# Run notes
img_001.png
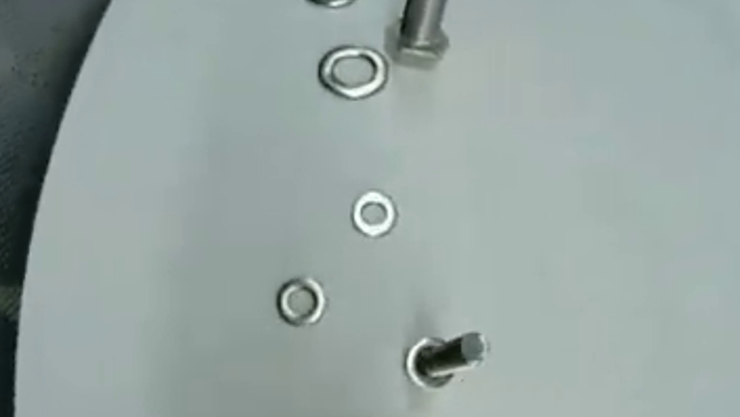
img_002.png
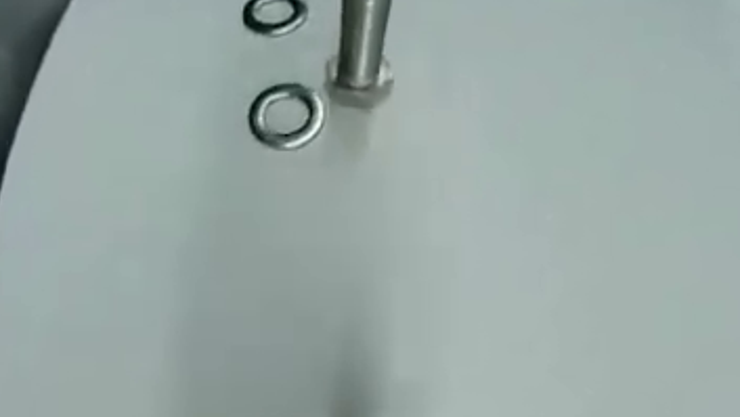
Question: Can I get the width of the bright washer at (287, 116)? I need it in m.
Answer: I'd put it at 0.038 meters.

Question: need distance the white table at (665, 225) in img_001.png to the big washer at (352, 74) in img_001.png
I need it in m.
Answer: ~0.188 meters

